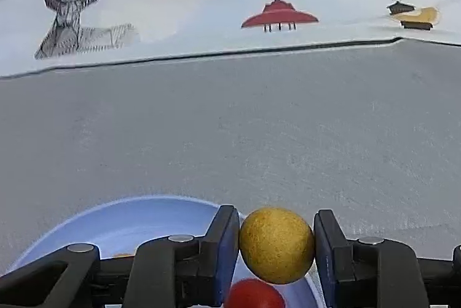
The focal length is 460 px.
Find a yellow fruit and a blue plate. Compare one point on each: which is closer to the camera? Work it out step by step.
Yellow fruit: at (276, 238), depth ~ 12.7 cm
Blue plate: at (122, 225), depth ~ 28.5 cm
Depths: 12.7 < 28.5
Answer: yellow fruit
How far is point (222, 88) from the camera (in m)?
0.408
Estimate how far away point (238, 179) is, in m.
0.331
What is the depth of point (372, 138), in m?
0.354
